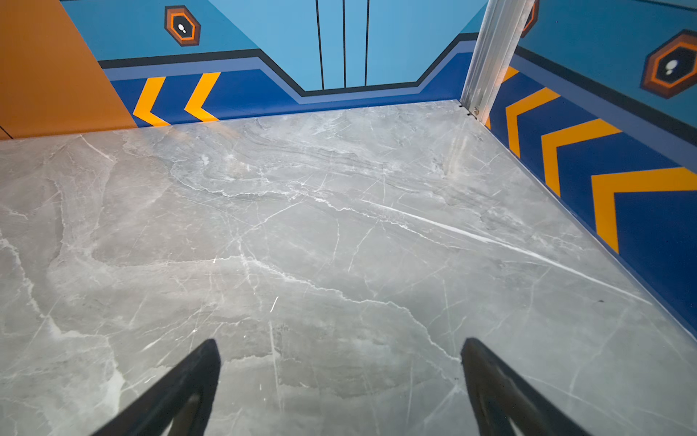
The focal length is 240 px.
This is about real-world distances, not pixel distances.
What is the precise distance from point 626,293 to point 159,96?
0.60 m

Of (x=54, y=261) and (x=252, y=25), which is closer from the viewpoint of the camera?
(x=54, y=261)

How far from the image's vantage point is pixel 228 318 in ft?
0.60

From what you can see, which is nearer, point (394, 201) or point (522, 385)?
point (522, 385)

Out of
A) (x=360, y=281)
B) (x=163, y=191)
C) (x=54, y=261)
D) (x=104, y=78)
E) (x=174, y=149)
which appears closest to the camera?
(x=360, y=281)

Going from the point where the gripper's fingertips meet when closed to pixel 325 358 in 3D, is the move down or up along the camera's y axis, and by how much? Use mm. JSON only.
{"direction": "down", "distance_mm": 42}

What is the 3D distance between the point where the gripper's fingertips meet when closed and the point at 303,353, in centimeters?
8.6

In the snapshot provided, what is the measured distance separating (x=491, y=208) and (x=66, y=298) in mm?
386

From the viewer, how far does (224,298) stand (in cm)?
19.3

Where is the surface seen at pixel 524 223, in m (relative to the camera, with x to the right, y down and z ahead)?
(0.177, 0.012, 0.234)

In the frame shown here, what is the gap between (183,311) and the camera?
0.19 m

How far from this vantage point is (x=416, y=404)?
0.478ft

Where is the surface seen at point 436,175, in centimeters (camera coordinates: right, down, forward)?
(11.1, -3.8, 28.5)

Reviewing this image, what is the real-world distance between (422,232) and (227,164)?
0.810 feet

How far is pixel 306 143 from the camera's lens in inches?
13.31

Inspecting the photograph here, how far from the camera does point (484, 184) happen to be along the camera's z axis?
27.2cm

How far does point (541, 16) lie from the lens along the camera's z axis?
31.9 cm

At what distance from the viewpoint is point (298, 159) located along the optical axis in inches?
12.32

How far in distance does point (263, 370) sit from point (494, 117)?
1.574 ft

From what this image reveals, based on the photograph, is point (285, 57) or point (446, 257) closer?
point (446, 257)

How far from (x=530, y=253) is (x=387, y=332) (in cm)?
14.5

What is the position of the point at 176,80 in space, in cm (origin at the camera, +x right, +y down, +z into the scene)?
(-25.7, -19.1, 38.3)

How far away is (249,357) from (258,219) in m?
0.12

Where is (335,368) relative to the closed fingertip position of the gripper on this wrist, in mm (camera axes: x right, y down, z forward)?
(-2, 46, 65)

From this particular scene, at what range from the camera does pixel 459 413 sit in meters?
0.14

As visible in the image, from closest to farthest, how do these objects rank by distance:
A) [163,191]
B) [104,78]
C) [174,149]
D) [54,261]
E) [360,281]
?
[360,281] → [54,261] → [163,191] → [174,149] → [104,78]

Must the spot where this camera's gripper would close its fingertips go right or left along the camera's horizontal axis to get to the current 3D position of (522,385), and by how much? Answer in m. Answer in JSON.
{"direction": "right", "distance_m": 0.052}
